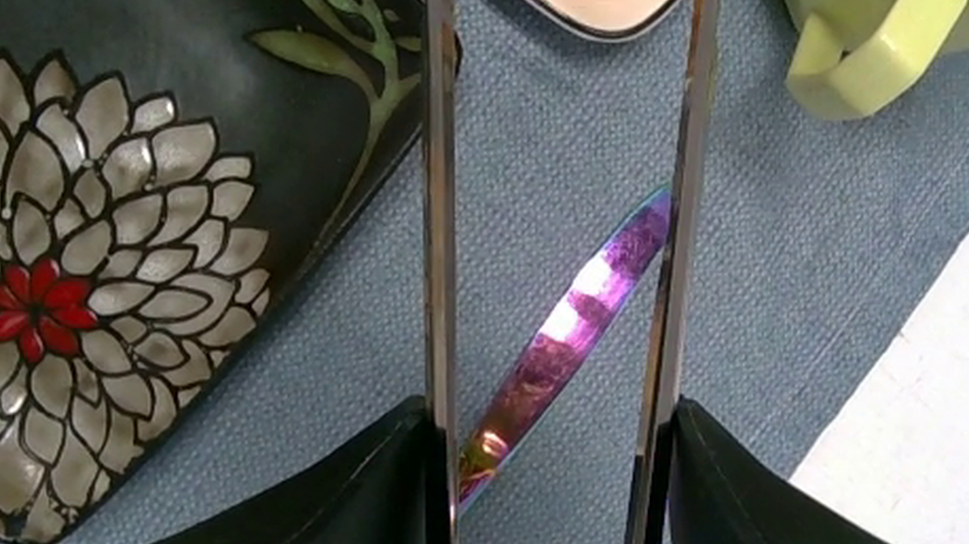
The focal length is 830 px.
As seen in the frame, on which horizontal side of the plate located at (178, 47) are the fingertips?
Answer:
right
Is advancing the gripper 0.3 metres too little to take its fingertips up to the plate located at (178, 47)?
Answer:
no
